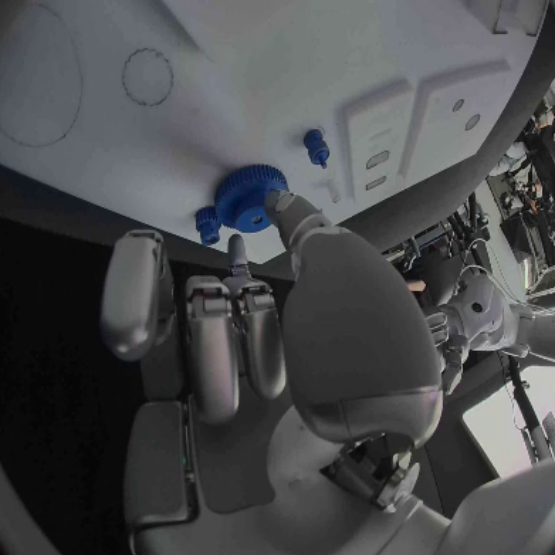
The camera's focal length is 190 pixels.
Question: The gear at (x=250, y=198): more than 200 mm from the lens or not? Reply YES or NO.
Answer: NO

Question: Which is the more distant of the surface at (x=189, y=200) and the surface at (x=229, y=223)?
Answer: The surface at (x=229, y=223)

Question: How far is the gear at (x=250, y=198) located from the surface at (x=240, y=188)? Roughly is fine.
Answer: Approximately 11 mm

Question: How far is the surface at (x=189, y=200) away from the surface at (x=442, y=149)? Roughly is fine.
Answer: Approximately 259 mm

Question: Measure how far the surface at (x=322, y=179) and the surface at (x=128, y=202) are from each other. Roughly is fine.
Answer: Approximately 157 mm

